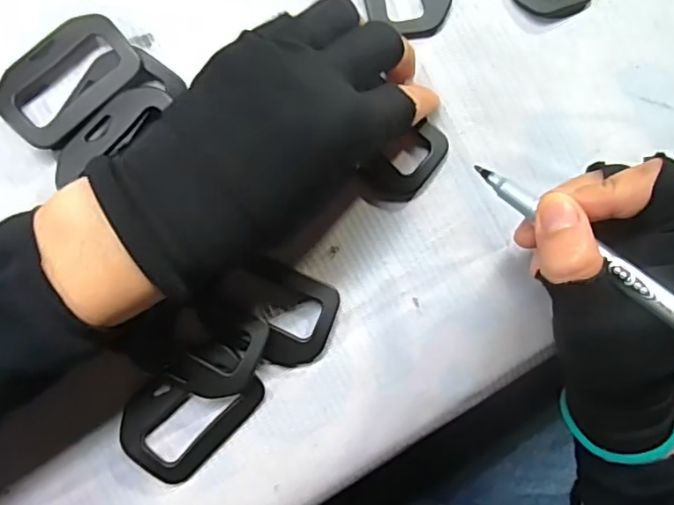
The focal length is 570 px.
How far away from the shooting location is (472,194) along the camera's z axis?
0.268 metres

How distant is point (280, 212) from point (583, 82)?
0.171 metres

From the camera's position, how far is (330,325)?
0.869 ft

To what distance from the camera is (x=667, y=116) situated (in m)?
0.269

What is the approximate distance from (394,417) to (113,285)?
141mm

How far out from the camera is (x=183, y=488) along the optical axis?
270 millimetres

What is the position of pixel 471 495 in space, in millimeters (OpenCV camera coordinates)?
(101, 179, 432)

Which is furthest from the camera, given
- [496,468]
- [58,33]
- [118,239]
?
[496,468]

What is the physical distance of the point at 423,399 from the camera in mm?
273

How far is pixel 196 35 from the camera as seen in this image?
264mm

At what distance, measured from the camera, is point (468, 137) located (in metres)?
0.267

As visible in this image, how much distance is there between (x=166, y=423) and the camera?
0.890 ft

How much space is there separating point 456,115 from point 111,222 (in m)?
0.158

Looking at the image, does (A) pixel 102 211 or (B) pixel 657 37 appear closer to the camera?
(A) pixel 102 211

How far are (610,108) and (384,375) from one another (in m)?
0.171

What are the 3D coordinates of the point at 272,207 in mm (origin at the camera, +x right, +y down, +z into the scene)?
(-22, -16, 199)

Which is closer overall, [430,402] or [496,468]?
[430,402]

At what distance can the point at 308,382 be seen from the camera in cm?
27.1

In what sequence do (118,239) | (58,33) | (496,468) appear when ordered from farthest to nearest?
(496,468)
(58,33)
(118,239)

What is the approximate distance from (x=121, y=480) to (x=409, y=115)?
0.666ft

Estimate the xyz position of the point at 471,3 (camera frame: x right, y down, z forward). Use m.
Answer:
(0.065, -0.121, 0.264)

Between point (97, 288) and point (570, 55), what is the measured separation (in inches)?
9.11

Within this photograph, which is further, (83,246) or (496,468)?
(496,468)
